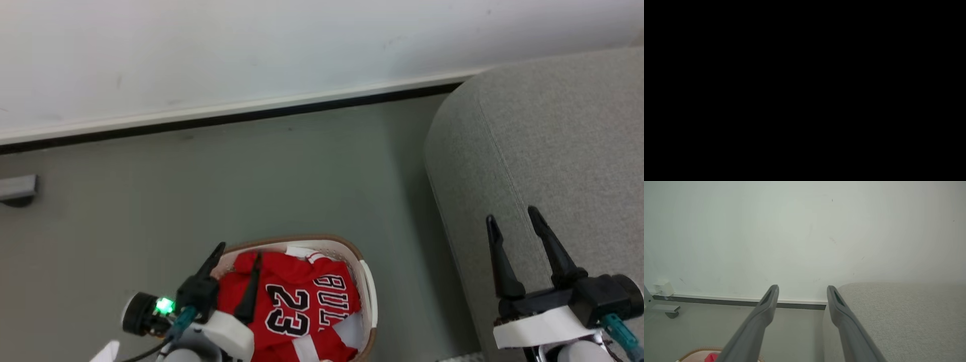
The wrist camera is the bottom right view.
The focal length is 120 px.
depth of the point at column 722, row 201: 52.6 centimeters
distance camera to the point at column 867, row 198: 48.8 centimeters
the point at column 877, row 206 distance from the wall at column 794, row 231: 36.4 centimeters
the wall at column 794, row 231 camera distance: 57.0 centimeters
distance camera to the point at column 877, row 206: 50.0 centimeters
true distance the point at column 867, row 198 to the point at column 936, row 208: 30.7 centimeters
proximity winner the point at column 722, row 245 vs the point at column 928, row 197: The point at column 928, row 197
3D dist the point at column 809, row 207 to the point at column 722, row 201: 38.4 centimeters
